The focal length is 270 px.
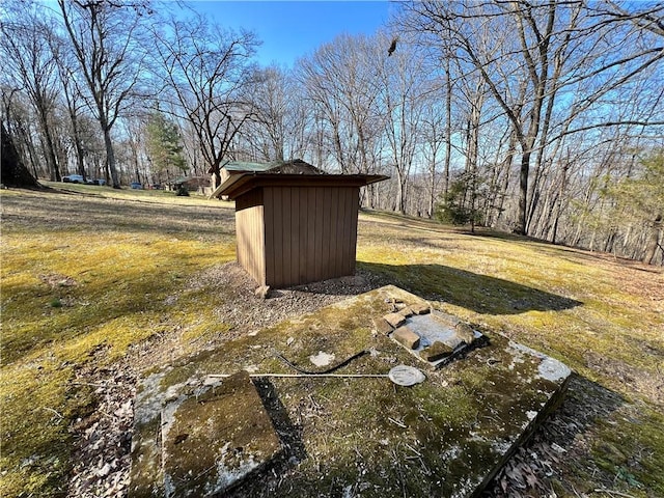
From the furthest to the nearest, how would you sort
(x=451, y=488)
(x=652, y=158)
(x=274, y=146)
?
(x=274, y=146), (x=652, y=158), (x=451, y=488)

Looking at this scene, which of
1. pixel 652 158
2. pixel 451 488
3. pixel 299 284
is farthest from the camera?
pixel 652 158

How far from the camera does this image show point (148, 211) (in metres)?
9.54

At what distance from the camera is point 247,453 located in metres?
1.22

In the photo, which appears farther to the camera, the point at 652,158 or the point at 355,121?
the point at 355,121

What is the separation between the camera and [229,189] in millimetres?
4180

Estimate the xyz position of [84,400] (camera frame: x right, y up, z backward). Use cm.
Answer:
(-180, -111, -199)

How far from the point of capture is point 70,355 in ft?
8.01

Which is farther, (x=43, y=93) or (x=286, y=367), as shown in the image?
(x=43, y=93)

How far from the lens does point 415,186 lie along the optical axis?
28.9 meters

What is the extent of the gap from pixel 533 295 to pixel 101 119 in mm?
22337

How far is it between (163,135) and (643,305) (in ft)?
110

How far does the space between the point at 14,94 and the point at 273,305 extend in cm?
3214

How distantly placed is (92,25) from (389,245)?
20291mm

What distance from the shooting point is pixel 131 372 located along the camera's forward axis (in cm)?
233

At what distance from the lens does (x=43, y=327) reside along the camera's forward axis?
9.16 ft

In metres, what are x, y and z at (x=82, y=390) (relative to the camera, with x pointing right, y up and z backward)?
(-1.90, -1.08, -2.08)

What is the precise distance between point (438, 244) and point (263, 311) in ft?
19.9

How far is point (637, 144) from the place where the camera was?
586 cm

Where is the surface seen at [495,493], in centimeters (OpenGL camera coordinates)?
(79, -118, -133)

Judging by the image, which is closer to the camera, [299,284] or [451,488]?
[451,488]

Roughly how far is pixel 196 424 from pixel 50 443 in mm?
1104

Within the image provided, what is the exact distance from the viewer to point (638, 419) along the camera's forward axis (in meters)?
2.05
